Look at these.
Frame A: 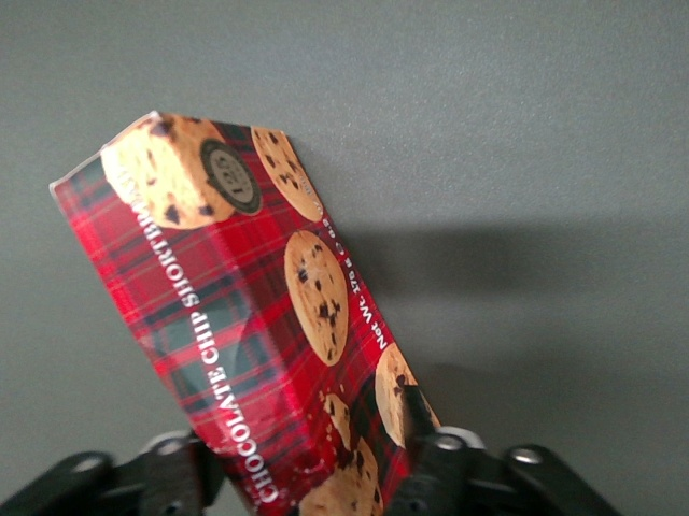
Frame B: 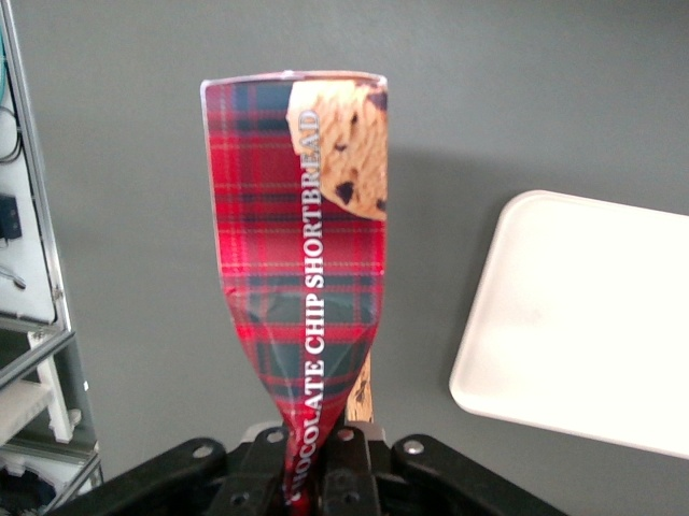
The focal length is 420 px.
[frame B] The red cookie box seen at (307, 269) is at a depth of 10.1 cm.
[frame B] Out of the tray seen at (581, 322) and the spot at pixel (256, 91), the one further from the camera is the tray seen at (581, 322).
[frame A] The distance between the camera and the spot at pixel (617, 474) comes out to 17.9 cm.
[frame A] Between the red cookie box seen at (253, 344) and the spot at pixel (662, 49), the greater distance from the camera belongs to the spot at pixel (662, 49).
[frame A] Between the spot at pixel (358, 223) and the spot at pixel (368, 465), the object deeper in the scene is the spot at pixel (358, 223).
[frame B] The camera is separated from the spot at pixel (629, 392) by 44.7 cm.
